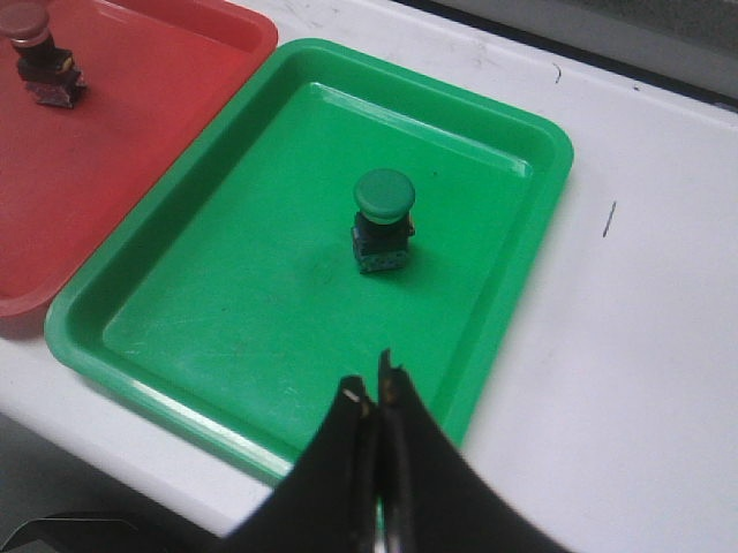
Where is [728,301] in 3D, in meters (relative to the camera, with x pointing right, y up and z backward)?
(0.259, -0.027, -0.409)

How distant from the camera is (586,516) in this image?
330mm

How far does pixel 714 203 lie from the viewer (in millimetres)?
455

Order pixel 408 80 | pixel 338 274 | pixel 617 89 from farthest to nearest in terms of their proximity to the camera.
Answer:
pixel 617 89
pixel 408 80
pixel 338 274

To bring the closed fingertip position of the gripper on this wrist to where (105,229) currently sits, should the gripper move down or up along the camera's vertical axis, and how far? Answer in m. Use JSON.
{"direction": "up", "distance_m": 0.054}

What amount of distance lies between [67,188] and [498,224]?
1.069 feet

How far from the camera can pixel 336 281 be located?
0.40 meters

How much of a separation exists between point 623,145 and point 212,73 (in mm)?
359

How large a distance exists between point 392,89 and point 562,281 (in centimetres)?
21.0

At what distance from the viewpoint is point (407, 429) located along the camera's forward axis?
0.09 meters

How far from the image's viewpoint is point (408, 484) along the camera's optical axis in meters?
0.07

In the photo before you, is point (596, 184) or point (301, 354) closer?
point (301, 354)

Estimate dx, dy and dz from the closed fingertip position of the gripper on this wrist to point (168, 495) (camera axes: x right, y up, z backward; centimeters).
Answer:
(-11.5, -10.0, -20.9)

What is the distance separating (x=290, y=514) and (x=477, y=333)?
301 millimetres

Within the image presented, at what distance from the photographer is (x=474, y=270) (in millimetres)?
411

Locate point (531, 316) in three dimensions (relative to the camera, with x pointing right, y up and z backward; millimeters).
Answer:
(115, -37, -394)

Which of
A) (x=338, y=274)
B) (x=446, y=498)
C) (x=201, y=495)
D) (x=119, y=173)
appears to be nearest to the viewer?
(x=446, y=498)

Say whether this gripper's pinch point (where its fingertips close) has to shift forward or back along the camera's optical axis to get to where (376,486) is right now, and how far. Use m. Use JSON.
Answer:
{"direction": "back", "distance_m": 0.020}

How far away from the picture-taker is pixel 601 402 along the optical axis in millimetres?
365

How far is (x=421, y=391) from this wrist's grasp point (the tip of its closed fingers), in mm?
253

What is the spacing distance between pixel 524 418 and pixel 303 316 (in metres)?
0.16

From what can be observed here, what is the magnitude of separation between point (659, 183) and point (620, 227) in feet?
0.20

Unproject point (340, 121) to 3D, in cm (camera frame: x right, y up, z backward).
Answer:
(-2.1, 12.0, -48.1)

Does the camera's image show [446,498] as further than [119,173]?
No

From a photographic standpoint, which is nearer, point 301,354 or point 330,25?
point 301,354

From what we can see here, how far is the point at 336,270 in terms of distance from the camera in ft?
1.33

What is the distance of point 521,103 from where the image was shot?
50.5 centimetres
